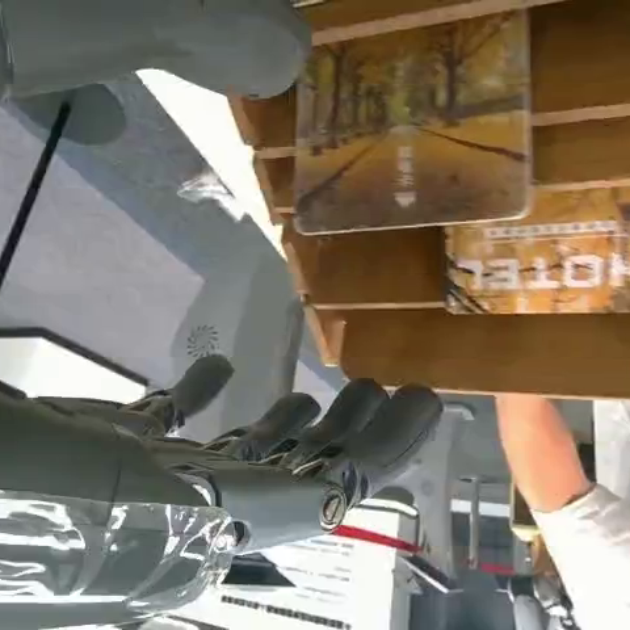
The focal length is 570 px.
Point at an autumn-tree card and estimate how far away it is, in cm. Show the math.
Location: (414, 158)
Opposite edges: (297, 131), (528, 114)
Size in pixels = sqrt((528 - 297)^2 + (131 - 114)^2) = 232 px
Physical size ≈ 5.6 cm
Depth = focal length * physical size / size in pixels = 570 * 5.6 / 232 = 13.8 cm
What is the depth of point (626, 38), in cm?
12.5
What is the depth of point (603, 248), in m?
0.148
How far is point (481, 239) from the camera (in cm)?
16.0
